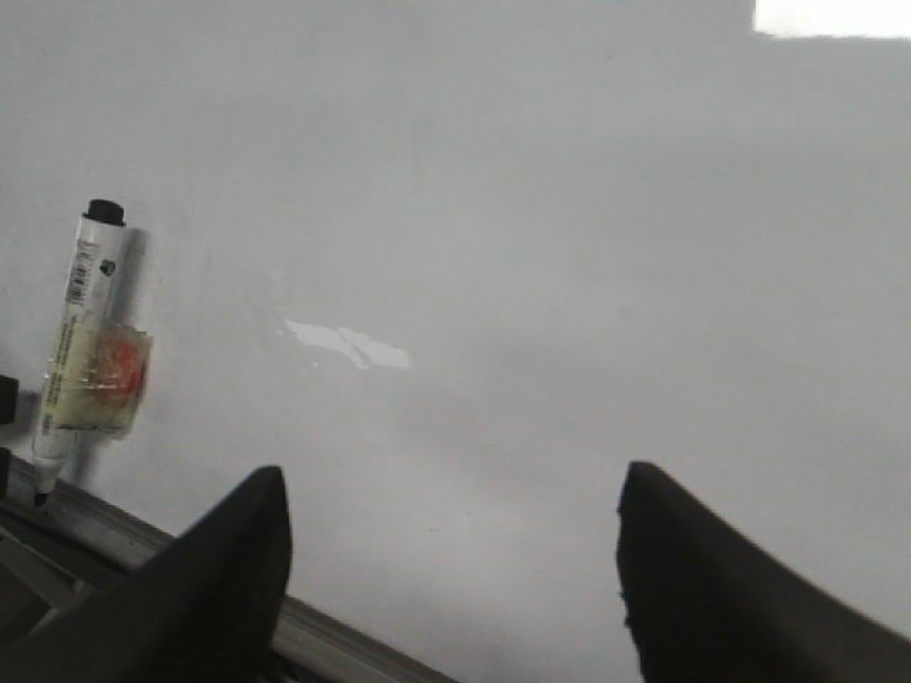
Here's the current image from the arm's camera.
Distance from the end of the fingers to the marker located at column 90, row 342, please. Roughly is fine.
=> 0.23 meters.
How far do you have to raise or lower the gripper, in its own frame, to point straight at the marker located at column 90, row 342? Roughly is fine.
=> 0.04 meters down.
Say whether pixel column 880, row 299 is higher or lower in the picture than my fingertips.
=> Higher.
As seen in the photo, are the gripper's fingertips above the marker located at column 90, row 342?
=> No.
